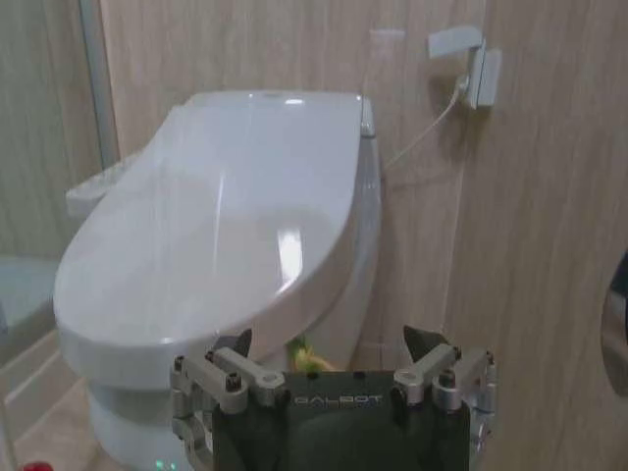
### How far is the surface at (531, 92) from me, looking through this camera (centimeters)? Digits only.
54.9

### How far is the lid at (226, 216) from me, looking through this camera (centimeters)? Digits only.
40.4

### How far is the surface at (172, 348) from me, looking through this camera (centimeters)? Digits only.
24.8

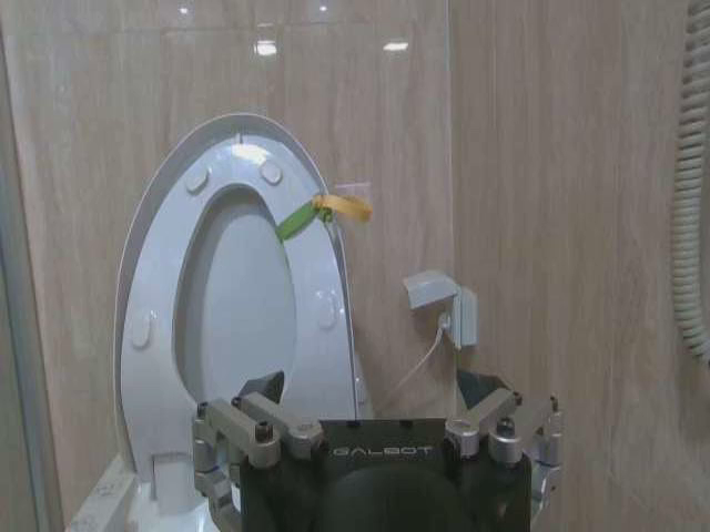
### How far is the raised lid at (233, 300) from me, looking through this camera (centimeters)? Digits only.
63.5

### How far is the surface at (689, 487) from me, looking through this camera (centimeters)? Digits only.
33.4

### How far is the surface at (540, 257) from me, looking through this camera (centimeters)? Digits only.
55.4

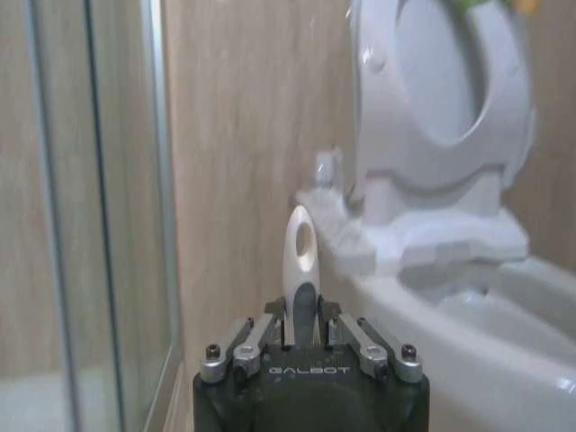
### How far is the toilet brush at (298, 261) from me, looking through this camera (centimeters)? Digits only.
19.6

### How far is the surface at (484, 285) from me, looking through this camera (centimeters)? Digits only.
60.1

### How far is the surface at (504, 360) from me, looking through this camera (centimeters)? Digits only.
31.1

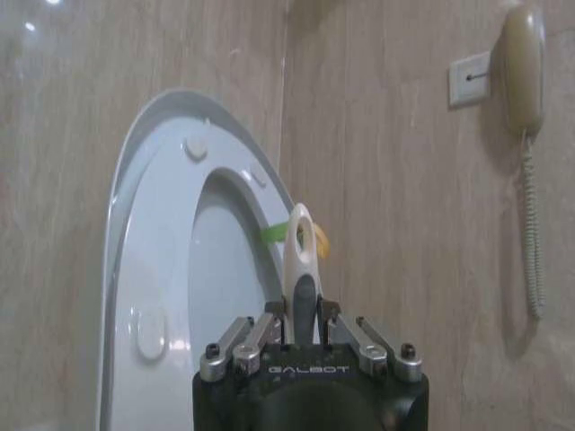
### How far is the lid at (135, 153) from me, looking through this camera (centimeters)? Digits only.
33.7

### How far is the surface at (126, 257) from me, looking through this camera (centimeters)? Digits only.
28.5

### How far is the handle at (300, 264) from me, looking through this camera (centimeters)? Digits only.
19.3

